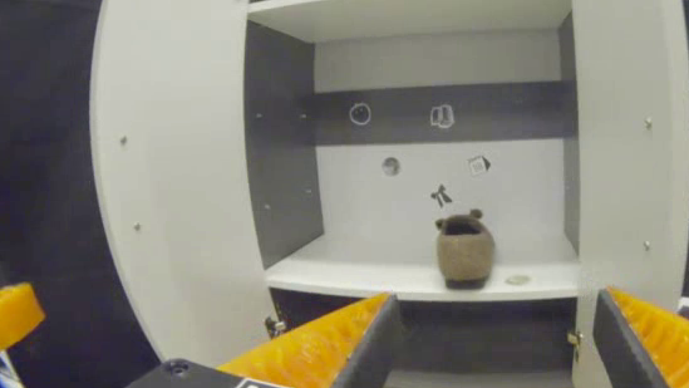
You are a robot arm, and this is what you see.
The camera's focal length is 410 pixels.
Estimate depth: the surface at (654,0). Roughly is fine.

about 165 millimeters

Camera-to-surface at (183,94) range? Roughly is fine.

about 445 millimeters

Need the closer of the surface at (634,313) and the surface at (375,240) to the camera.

the surface at (634,313)

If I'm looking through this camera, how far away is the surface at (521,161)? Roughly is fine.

about 709 millimeters

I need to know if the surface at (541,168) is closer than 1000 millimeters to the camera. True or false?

true

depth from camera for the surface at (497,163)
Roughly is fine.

about 727 millimeters

